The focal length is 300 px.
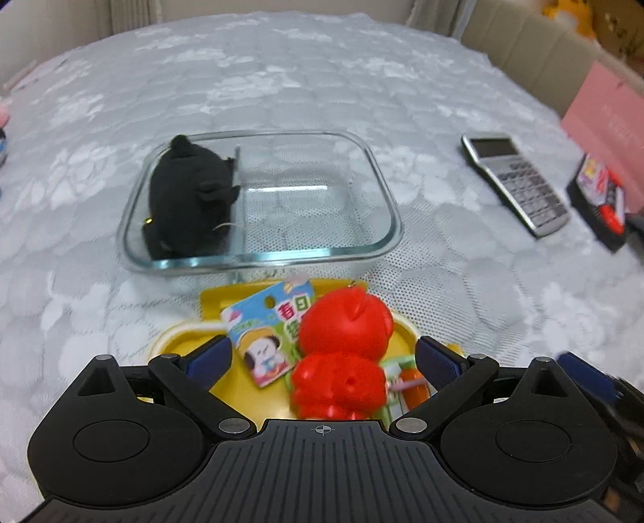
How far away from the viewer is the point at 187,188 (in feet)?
0.601

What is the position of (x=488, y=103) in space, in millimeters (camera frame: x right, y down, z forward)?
(371, -360, 524)

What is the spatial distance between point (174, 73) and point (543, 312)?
0.663 metres

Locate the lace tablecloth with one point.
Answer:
(281, 72)

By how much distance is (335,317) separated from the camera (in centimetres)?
14.6

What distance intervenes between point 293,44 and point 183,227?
62.5cm

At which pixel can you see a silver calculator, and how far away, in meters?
(519, 181), 0.327 meters

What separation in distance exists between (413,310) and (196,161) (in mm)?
196

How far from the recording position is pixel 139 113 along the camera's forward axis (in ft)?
1.114

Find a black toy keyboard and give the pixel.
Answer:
(599, 200)

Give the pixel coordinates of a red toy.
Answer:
(342,350)

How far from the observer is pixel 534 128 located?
1.677ft

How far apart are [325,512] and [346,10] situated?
221.3 cm

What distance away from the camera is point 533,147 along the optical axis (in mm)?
447

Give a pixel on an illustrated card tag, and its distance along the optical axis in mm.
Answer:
(265, 329), 171 mm

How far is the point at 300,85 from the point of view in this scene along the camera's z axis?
419 millimetres

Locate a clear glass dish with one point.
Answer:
(386, 197)

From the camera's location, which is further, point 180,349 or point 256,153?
point 256,153

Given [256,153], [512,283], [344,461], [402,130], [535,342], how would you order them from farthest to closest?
[402,130]
[256,153]
[512,283]
[535,342]
[344,461]

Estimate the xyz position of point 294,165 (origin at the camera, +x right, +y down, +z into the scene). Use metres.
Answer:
(-0.028, -0.103, 0.298)

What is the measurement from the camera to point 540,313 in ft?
0.770

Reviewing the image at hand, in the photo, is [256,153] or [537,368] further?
[256,153]

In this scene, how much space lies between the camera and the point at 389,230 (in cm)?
19.3
